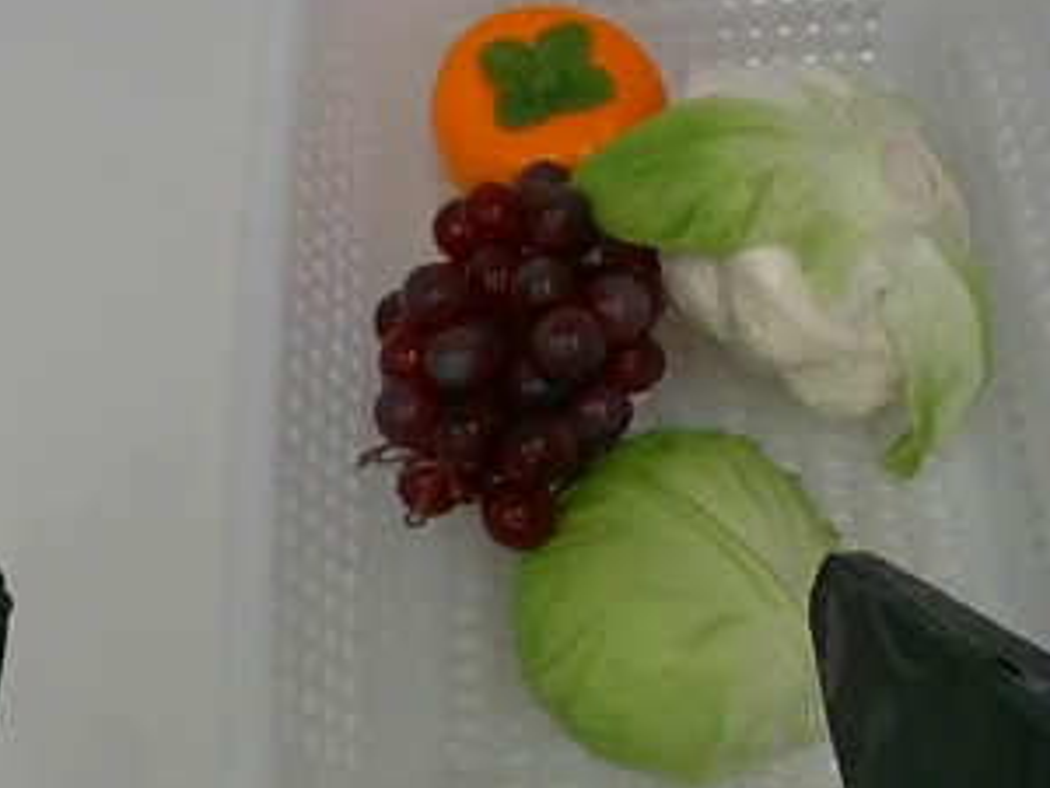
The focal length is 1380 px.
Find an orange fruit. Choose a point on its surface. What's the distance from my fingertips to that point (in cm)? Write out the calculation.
Where the fingertips would meet: pixel (402, 576), depth: about 14.9 cm
Orange fruit: pixel (544, 82), depth: about 46.3 cm
Ahead = object depth - fingertip depth = 46.3 - 14.9 = 31.4 cm
Right of the fingertips: about 4.0 cm
Down from the fingertips: about -12.4 cm
Distance = sqrt(ahead^2 + right^2 + down^2) = sqrt(31.4^2 + 4.0^2 + (-12.4)^2) = 34.0 cm
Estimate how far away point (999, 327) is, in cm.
45.3
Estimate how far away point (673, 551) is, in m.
0.36
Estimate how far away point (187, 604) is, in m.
0.47
